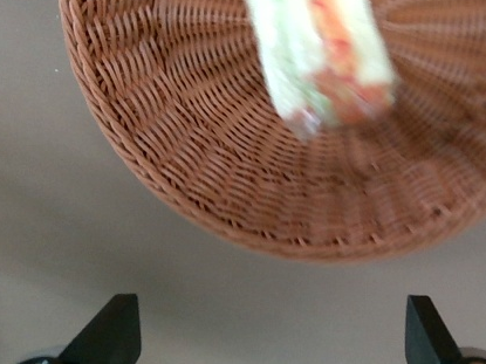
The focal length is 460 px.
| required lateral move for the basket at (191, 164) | Left. |
